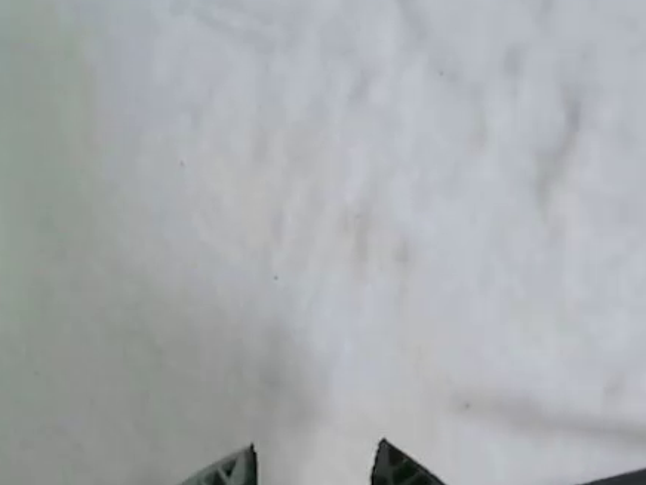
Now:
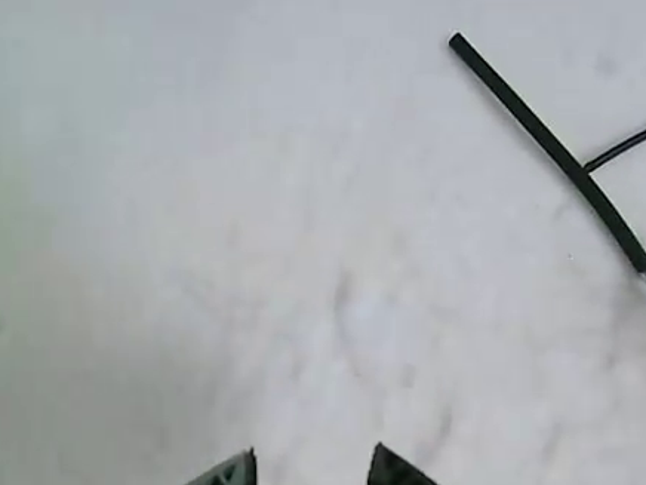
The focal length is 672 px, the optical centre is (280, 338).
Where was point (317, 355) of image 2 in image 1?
[388, 63]
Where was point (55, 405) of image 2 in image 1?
[75, 197]
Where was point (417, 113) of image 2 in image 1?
out of view
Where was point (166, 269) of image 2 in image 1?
out of view
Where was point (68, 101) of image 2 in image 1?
out of view
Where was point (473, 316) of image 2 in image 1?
out of view
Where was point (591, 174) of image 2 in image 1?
out of view
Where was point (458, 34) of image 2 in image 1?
out of view
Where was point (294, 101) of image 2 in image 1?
out of view
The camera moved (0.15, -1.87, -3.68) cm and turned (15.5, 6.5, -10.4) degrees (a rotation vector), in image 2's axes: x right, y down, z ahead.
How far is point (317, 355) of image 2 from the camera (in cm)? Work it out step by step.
Same point in image 1: (388, 63)
Lens distortion: small
Without the rotation = (388, 63) rotated by (-15.5, -6.5, 10.4) degrees = (335, 275)
Shift in y = 275 - 355 = -80 px
Pixels from centre = 275 - 338 = -63 px
Depth = (focal length * move down - pixels from centre * move ahead) / shift = (672 * (-1.87) - (-63) * (-3.68)) / (-80) = (-1256.64 - 231.84) / (-80) = -1488.48 / (-80) = 18.6 cm
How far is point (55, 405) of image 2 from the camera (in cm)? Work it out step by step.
Same point in image 1: (75, 197)
Lens distortion: small
Without the rotation = (75, 197) rotated by (-15.5, -6.5, 10.4) degrees = (8, 336)
Shift in y = 336 - 405 = -69 px
Pixels from centre = 336 - 338 = -2 px
Depth = (focal length * move down - pixels from centre * move ahead) / shift = (672 * (-1.87) - (-2) * (-3.68)) / (-69) = (-1256.64 - 7.36) / (-69) = -1264 / (-69) = 18.3 cm
